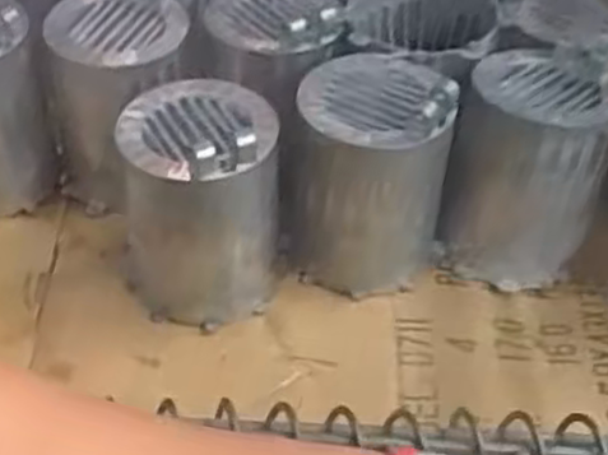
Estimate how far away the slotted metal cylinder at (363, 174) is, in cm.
57.1
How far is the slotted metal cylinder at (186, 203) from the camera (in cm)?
56.3
